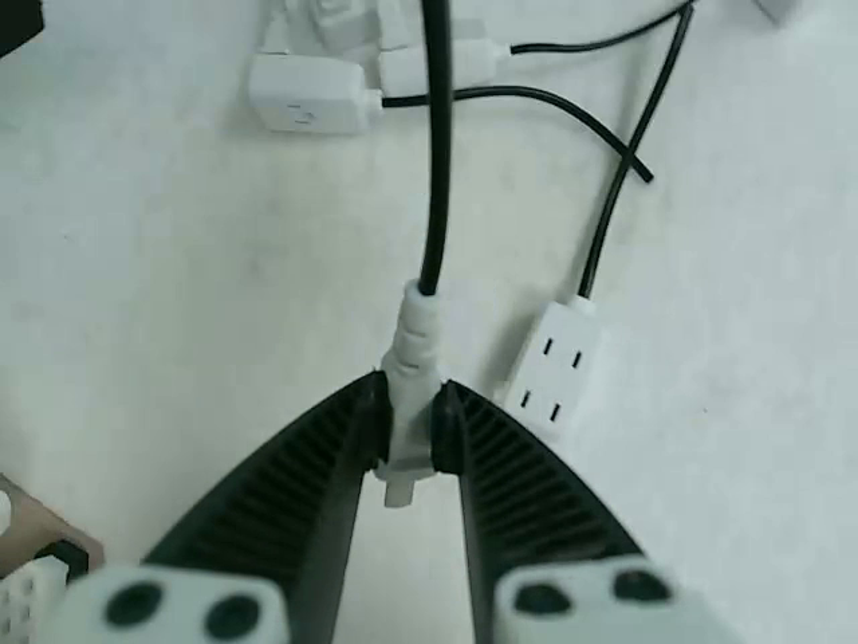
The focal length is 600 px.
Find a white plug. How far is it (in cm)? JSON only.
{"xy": [299, 93], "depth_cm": 26.2}
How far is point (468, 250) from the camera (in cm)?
26.6
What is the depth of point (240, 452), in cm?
25.4
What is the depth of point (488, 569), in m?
0.085
